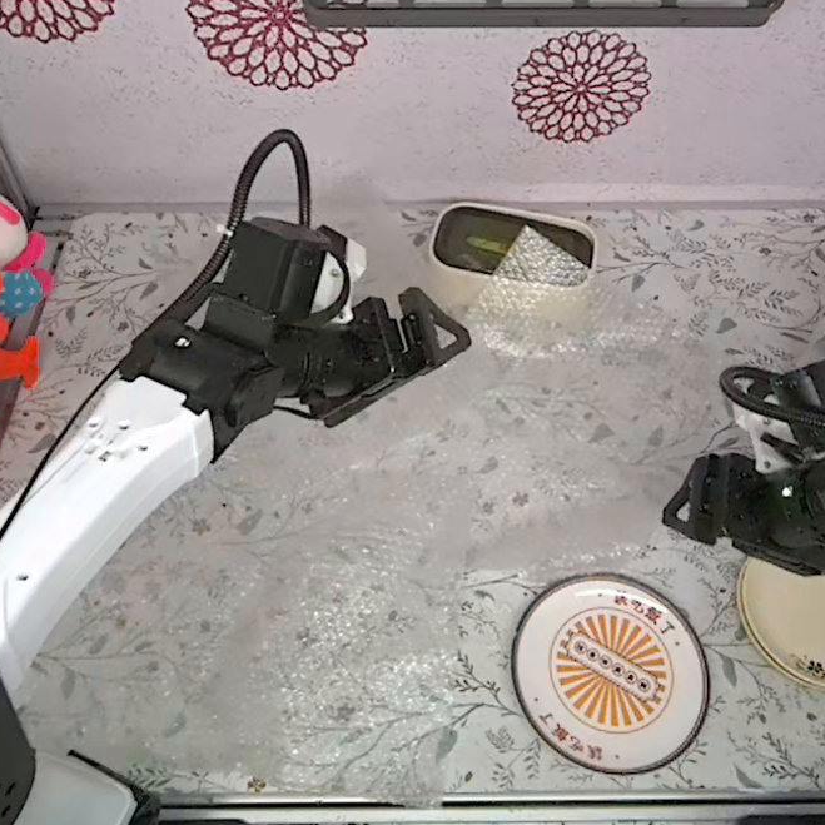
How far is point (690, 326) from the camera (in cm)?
112.0
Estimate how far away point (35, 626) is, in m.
0.460
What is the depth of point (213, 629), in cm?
88.4
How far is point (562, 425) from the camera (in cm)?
103.3
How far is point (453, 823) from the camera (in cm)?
78.5
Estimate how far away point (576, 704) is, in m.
0.837
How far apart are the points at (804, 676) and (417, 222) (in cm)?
68.8
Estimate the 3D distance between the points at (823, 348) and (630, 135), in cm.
38.0
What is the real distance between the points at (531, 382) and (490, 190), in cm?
31.8
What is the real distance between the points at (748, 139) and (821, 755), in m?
0.728
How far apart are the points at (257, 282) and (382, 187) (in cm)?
66.8
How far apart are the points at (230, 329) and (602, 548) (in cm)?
45.6
